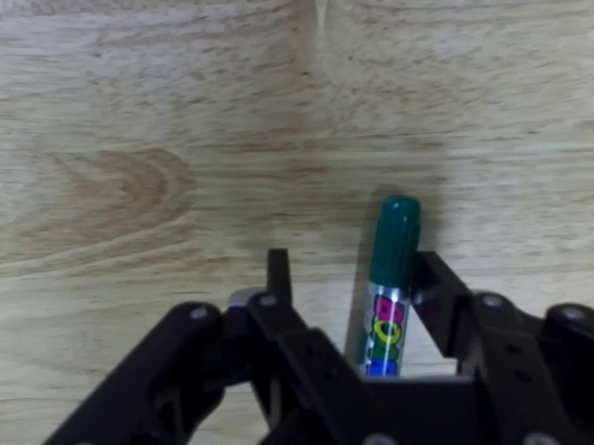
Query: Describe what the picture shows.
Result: A marker with a green cap and a colorful label lies on a light wooden surface between the black fingers of a gripper.
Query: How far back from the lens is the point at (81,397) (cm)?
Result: 19.5 cm
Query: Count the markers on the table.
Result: One marker
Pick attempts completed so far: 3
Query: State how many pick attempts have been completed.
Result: 3 attempts
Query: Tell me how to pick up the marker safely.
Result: Grip it gently across its narrow width around the middle of the barrel, so it doesn't roll away or lose its cap.
